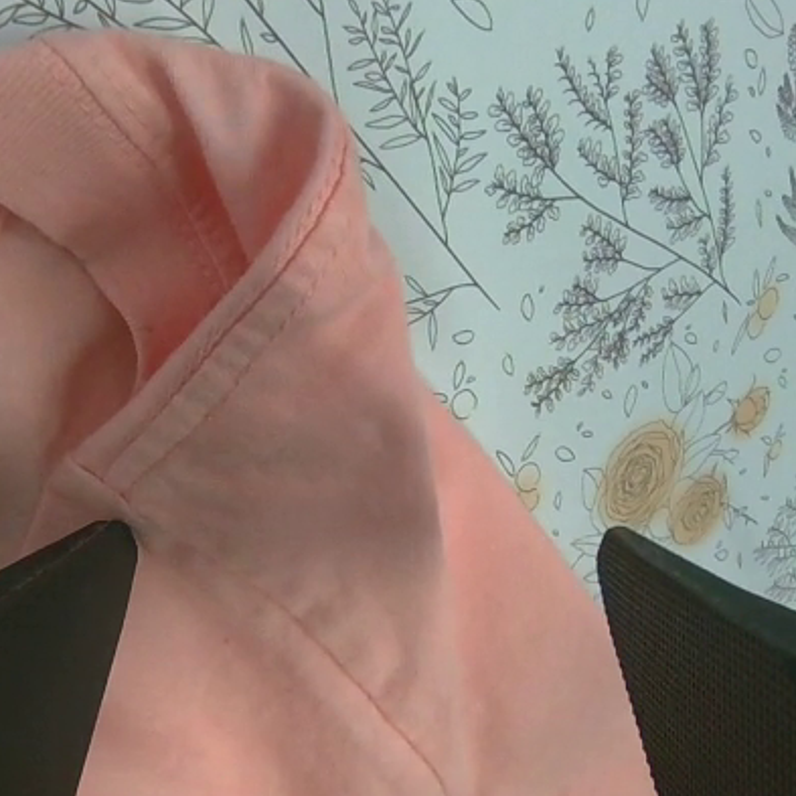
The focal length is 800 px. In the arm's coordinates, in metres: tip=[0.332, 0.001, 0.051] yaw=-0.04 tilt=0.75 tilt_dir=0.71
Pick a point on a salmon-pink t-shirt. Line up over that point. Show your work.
Salmon-pink t-shirt: at (282, 562)
Where the gripper would land: (296, 495)
Gap right in the picture ≈ -0.001 m
Gap up in the picture ≈ -0.018 m
Picture right, in the arm's axes = (cos(yaw), sin(yaw)) = (cos(-0.04), sin(-0.04)) = (0.999, -0.040)
Picture up, in the arm's axes = (-sin(yaw), cos(yaw)) = (0.040, 0.999)
Move = gap right · picture right + gap up · picture up = -0.001 · (0.999, -0.040) + (-0.018) · (0.040, 0.999) = (-0.002, -0.018) m
New position = tip + move = (0.332, 0.001) + (-0.002, -0.018) = (0.330, -0.017) m
Length of the move = √((-0.002)² + (-0.018)²) = 0.018 m
Lined up before the move (within 0.02 m)? 0.018 < 0.02, so yes
